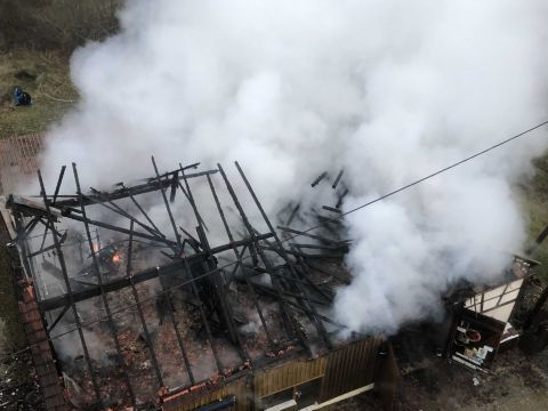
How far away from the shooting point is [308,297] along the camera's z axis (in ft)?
34.1

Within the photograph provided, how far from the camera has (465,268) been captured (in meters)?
11.0

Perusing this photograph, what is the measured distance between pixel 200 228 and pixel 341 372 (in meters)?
4.18

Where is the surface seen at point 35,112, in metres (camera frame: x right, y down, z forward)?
(-9.14, -3.58, 19.79)

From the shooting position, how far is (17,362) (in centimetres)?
1194

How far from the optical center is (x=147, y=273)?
9.90 meters

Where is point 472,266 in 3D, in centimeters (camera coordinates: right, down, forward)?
(432, 133, 1106)

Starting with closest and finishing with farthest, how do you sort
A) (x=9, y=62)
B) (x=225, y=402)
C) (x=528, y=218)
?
(x=225, y=402), (x=528, y=218), (x=9, y=62)

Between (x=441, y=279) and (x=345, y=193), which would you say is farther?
(x=345, y=193)

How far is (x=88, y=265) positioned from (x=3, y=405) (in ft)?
11.1

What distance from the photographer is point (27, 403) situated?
11066 millimetres

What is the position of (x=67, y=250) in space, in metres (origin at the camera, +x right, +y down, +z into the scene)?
(-4.95, 1.08, 12.37)

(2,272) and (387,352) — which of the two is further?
(2,272)

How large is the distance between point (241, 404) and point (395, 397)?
3.58 meters

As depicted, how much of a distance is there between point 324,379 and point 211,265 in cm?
329

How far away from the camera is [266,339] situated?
10.2 m

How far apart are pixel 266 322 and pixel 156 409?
283 centimetres

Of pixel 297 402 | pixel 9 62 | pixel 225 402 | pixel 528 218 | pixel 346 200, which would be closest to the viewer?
pixel 225 402

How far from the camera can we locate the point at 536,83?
17868 millimetres

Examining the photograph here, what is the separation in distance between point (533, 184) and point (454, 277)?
9321mm

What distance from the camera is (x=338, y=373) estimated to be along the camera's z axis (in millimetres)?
10548

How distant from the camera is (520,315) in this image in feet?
42.8

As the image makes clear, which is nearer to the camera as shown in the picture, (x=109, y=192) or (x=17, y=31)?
(x=109, y=192)
